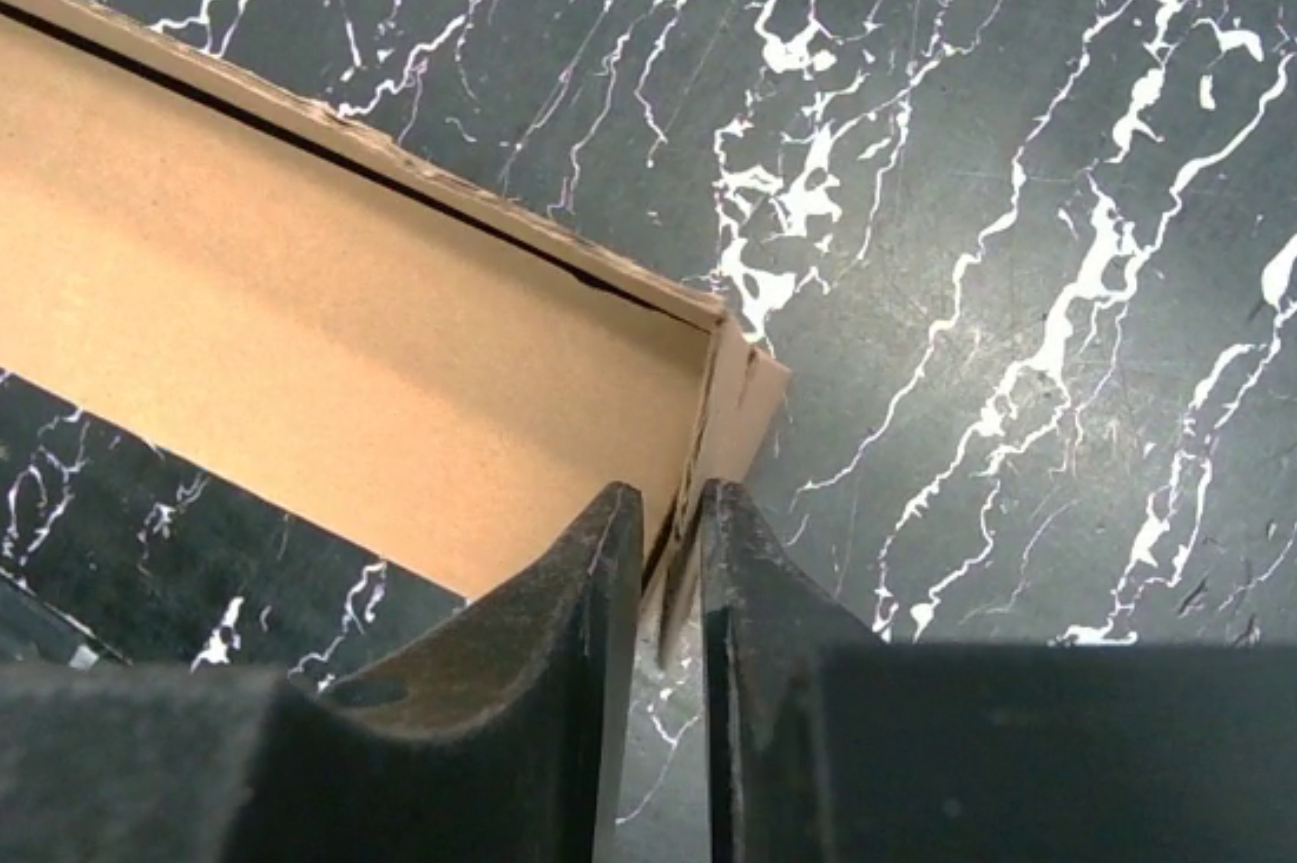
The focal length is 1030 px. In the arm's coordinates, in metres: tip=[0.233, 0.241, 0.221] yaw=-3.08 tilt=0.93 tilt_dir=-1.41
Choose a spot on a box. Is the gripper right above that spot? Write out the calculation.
Box: at (45, 182)
Where the gripper would land: (693, 493)
Error right in the image ≈ -0.116 m
Error up in the image ≈ 0.055 m
Image right, in the arm's axes = (cos(yaw), sin(yaw)) = (cos(-3.08), sin(-3.08)) = (-0.998, -0.062)
Image up, in the arm's axes = (-sin(yaw), cos(yaw)) = (0.062, -0.998)
Move = error right × image right + error up × image up = -0.116 × (-0.998, -0.062) + 0.055 × (0.062, -0.998) = (0.119, -0.048) m
Target = tip + move = (0.233, 0.241) + (0.119, -0.048) = (0.352, 0.193) m
Distance to move = √(0.119² + (-0.048)²) = 0.128 m
Lined up (within 0.02 m)? 0.128 ≥ 0.02, so no
